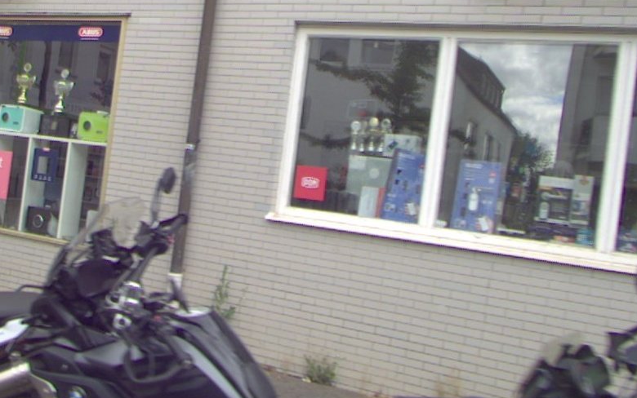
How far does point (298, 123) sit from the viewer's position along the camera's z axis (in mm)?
6445

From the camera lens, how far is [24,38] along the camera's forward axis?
24.3ft

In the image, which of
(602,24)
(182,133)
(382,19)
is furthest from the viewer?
(182,133)

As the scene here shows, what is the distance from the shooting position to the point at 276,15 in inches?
253

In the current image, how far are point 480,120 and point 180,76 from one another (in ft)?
13.2

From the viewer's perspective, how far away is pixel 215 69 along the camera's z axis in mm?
6601

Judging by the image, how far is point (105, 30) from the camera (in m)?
7.05

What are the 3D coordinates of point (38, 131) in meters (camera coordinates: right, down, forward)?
(-2.76, -0.64, 7.64)

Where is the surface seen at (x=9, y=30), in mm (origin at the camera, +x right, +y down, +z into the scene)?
(-3010, -1585, 7477)

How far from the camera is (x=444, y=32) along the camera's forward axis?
6.09m

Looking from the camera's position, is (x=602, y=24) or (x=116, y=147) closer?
(x=602, y=24)

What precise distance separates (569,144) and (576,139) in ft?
0.37

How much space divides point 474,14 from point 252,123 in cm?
183

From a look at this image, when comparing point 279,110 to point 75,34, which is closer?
point 279,110

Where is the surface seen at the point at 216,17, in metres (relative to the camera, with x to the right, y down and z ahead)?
(-0.85, -1.45, 6.61)

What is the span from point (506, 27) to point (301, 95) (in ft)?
5.19

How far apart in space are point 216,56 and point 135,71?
81cm

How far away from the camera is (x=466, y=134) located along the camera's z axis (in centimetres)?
929

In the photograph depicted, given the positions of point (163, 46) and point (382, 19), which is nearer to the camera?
point (382, 19)

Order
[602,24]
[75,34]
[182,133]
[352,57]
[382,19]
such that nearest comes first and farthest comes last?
1. [602,24]
2. [382,19]
3. [182,133]
4. [75,34]
5. [352,57]

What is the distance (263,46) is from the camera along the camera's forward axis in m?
6.47

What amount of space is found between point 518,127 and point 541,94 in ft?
1.78

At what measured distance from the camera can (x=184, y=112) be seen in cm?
677
